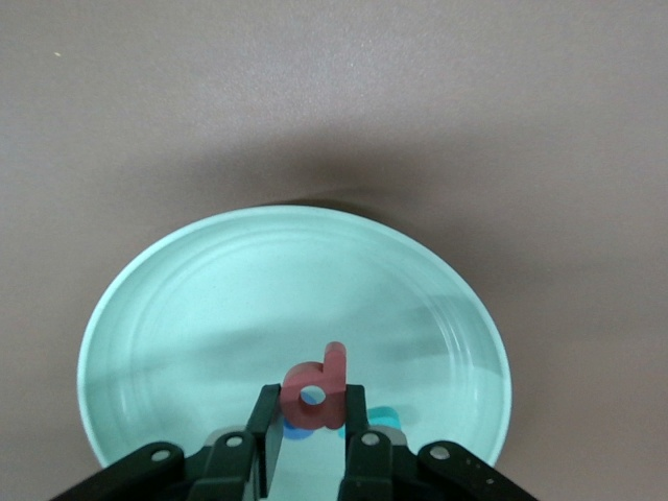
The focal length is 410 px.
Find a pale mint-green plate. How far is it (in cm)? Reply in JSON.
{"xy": [242, 294], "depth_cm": 18.9}
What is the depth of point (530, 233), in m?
0.186
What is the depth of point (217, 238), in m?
0.171
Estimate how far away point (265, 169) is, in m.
0.177
